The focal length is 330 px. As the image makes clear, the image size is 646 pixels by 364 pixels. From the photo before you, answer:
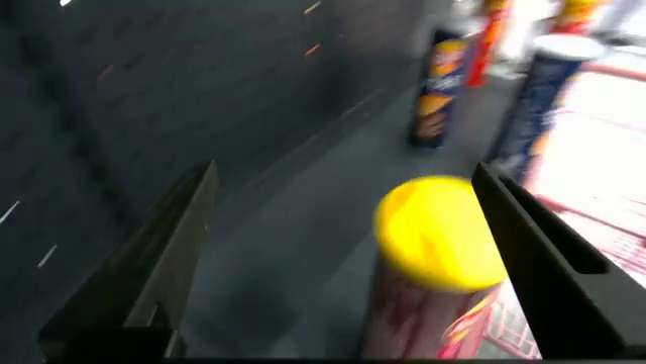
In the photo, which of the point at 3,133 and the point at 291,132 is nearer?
the point at 3,133

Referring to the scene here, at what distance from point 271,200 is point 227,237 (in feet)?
0.28

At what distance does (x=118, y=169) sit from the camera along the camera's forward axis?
11.28 inches

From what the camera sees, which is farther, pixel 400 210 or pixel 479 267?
pixel 400 210

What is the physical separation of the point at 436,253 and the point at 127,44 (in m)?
0.27

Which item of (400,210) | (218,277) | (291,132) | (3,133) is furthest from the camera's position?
(291,132)

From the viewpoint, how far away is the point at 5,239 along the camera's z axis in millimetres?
240

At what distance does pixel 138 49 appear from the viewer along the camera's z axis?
0.864 ft

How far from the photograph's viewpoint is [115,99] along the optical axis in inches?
10.39

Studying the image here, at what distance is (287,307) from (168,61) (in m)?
0.27

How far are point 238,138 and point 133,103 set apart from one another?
4.97 inches

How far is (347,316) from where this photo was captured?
0.35m

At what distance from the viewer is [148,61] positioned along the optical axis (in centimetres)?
27.3

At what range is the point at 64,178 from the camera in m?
0.26

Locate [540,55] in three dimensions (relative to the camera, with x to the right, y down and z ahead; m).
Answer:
(0.252, -0.157, 0.391)

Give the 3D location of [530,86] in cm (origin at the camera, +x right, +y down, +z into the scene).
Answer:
(25.1, -12.6, 40.8)

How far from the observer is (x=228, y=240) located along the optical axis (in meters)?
0.43

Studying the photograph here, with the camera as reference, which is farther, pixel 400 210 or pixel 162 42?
pixel 162 42

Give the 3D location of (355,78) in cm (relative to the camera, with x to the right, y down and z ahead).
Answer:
(5.0, -18.8, 56.6)

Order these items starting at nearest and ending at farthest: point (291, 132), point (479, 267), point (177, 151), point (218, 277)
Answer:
point (479, 267), point (177, 151), point (218, 277), point (291, 132)

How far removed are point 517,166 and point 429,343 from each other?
0.37 meters

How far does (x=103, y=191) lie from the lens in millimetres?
283

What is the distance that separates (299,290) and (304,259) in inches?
1.71
